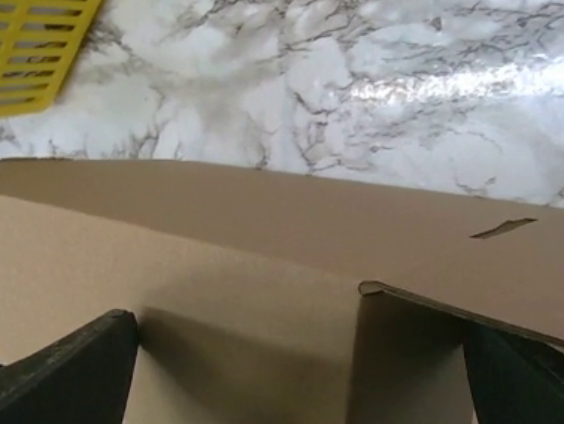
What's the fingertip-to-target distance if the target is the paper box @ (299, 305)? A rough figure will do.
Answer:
3 cm
